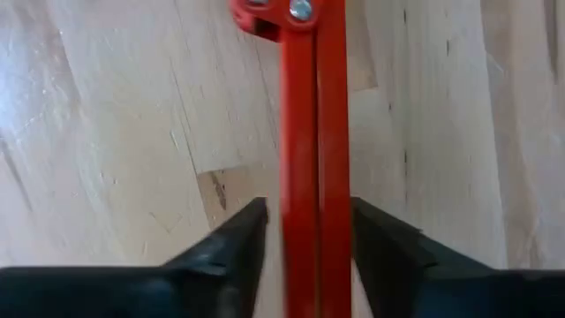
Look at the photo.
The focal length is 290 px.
- Distance from the end of the fingers to the red bar located at (314,159), please. In cm, please. No need to be exact. Leave out the unit.
= 3
